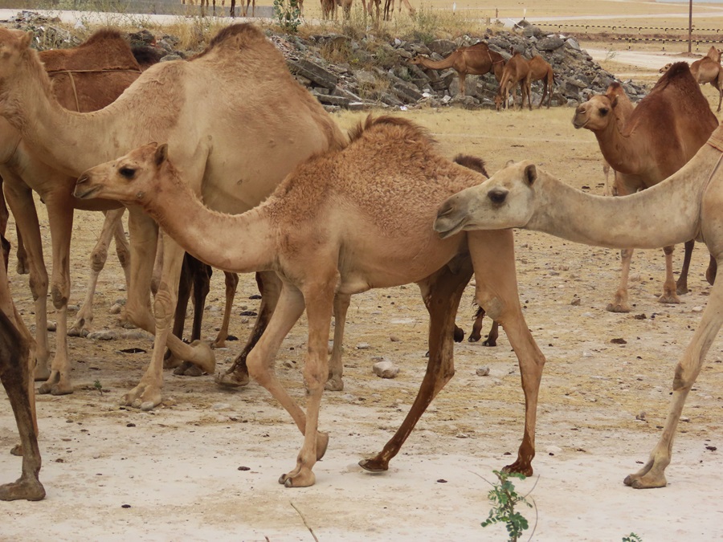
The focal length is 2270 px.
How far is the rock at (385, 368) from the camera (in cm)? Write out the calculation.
Opposite edges: (372, 369), (399, 369)
Actual size ≈ 18.5 cm
Apparent size = 399 - 372 = 27 px
Distance = focal length * actual size / apparent size = 2270 * 18.5 / 27 = 1555.4 cm
